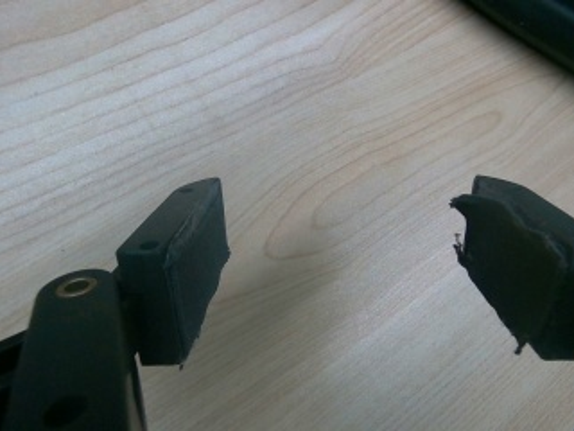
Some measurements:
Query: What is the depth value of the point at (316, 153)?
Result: About 15.9 centimeters.
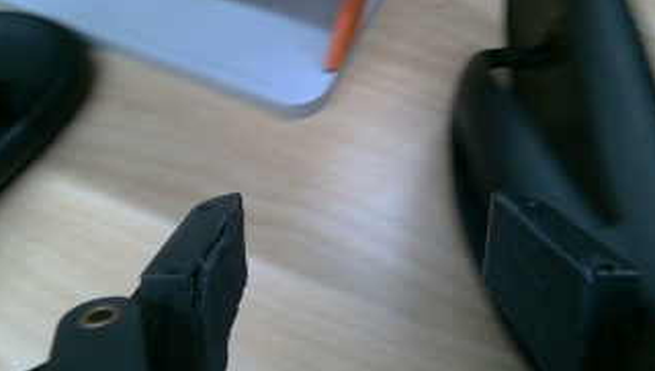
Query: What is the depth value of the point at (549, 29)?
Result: About 18.4 centimeters.
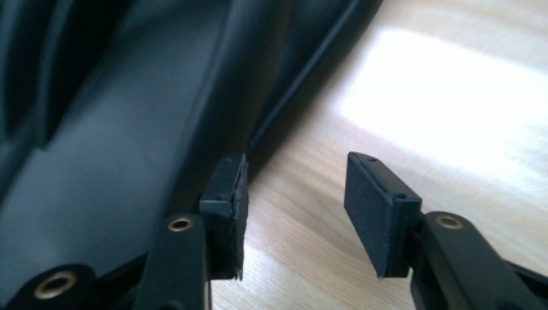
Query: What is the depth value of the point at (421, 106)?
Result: About 13.6 centimeters.
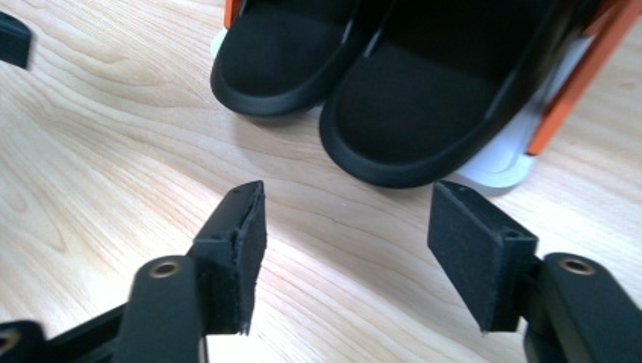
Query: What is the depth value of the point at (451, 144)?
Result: About 16.8 centimeters.
